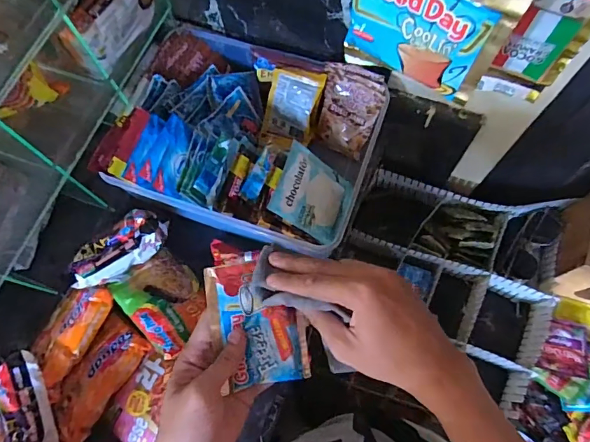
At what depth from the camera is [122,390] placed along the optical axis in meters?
0.486

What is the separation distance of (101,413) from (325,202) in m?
0.355

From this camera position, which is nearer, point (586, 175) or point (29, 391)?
point (29, 391)

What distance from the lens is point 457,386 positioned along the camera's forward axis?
1.058ft

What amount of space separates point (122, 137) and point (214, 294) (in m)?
0.266

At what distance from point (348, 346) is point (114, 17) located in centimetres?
44.0

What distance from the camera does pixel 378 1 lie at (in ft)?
0.764

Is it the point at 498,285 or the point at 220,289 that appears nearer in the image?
the point at 220,289

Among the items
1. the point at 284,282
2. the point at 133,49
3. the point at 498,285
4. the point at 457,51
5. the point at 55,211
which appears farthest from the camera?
the point at 498,285

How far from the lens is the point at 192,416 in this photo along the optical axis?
1.109 feet

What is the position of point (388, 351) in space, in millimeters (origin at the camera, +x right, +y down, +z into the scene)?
(72, 101, 327)

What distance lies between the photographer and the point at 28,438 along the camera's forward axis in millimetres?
435

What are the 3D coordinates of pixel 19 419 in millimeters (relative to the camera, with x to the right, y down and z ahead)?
(-286, 207, 441)

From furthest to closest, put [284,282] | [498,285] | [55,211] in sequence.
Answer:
[498,285]
[55,211]
[284,282]

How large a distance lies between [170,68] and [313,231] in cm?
31.1

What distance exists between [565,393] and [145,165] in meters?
0.670

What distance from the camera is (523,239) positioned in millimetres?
694

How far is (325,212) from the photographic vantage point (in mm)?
525

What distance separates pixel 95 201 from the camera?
1.891 feet

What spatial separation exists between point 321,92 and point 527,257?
0.425 metres

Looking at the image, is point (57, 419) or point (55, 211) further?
point (55, 211)

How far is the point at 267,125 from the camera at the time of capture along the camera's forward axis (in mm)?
614

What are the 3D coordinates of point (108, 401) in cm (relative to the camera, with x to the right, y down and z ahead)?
(-21.1, 20.5, 48.2)
